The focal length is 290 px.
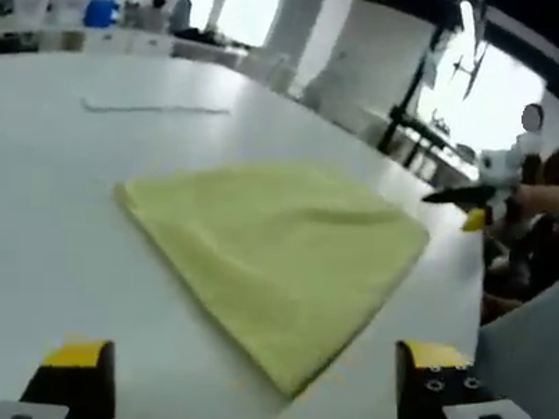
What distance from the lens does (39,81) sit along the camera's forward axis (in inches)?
15.31

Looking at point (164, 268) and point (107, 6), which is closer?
point (164, 268)

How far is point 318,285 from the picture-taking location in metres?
0.235

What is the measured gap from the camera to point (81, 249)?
166mm

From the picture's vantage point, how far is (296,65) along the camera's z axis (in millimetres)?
4073

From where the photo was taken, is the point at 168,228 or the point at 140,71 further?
the point at 140,71

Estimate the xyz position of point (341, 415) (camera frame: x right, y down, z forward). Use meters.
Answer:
(0.040, 0.121, 0.142)

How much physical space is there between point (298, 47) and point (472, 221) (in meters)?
4.320

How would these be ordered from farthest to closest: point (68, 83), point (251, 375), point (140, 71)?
1. point (140, 71)
2. point (68, 83)
3. point (251, 375)

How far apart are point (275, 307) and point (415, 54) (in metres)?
4.887

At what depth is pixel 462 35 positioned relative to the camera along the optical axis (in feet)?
10.971

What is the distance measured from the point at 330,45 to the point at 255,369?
195.17 inches

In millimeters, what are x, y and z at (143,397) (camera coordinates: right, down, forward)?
(-64, 91, 111)

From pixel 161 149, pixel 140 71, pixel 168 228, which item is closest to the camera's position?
pixel 168 228

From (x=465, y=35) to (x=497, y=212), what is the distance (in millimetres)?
4752

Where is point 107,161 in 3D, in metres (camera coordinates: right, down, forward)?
(-0.175, -0.051, 0.263)

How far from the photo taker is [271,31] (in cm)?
420.2

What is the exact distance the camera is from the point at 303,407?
140 mm

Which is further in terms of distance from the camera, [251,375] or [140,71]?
[140,71]

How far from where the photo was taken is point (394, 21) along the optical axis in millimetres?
3842

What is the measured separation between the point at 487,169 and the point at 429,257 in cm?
19.4

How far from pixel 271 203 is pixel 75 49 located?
2.475m

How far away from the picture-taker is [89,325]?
12.8 cm
